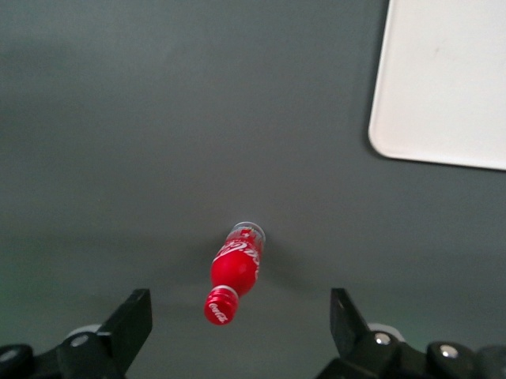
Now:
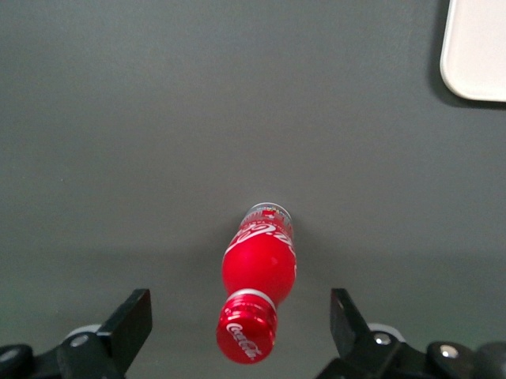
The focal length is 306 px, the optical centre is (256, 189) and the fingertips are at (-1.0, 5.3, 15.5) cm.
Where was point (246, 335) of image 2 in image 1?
[219, 309]
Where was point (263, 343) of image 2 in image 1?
[229, 314]
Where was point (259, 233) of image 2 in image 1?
[235, 249]
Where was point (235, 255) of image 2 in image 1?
[218, 263]
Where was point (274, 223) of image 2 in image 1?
[247, 240]
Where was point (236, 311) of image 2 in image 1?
[215, 297]
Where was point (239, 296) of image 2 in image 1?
[218, 289]
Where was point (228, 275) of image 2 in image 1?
[211, 275]
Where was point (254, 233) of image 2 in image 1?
[232, 249]
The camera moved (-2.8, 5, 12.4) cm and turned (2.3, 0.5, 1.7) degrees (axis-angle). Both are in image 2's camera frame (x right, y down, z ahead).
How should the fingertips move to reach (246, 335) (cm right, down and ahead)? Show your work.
Match in image 1: (219, 309)
Lens distortion: small
Corrected for the turn = (219, 309) rotated by (-2.3, -0.5, -1.7) degrees = (219, 325)
Shift in x = 219 − 246 = -27 px
Pixels from centre = 219 − 256 = -37 px
Depth = (focal length × move right − pixels from centre × move ahead) / shift = (306 × (-2.8) − (-37) × 12.4) / (-27) = (-856.8 − (-458.8)) / (-27) = -398 / (-27) = 14.7 cm
Right of the camera = (x − centre x) × depth / focal length = (246 − 256) × 14.7 / 306 = -0.5 cm
Down from the camera = (y − centre y) × depth / focal length = (335 − 189) × 14.7 / 306 = 7.0 cm
From the fingertips = (right, down, depth) − fingertips = (-0.5, 7.0, 14.7) − (-1.0, 5.3, 15.5) = (0.5, 1.7, -0.8) cm
Would the fingertips close on that exact spot? maybe
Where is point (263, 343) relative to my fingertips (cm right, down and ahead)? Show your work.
Match in image 1: (229, 314)
Lens distortion: small
Corrected for the turn = (229, 314) rotated by (-2.3, -0.5, -1.7) degrees = (230, 329)
Shift in x = 230 − 263 = -33 px
Pixels from centre = 230 − 256 = -26 px
Depth = (focal length × move right − pixels from centre × move ahead) / shift = (306 × (-2.8) − (-26) × 12.4) / (-33) = (-856.8 − (-322.4)) / (-33) = -534.4 / (-33) = 16.2 cm
Right of the camera = (x − centre x) × depth / focal length = (263 − 256) × 16.2 / 306 = 0.4 cm
Down from the camera = (y − centre y) × depth / focal length = (343 − 189) × 16.2 / 306 = 8.2 cm
From the fingertips = (right, down, depth) − fingertips = (0.4, 8.2, 16.2) − (-1.0, 5.3, 15.5) = (1.4, 2.9, 0.7) cm
Would the fingertips close on that exact spot? no
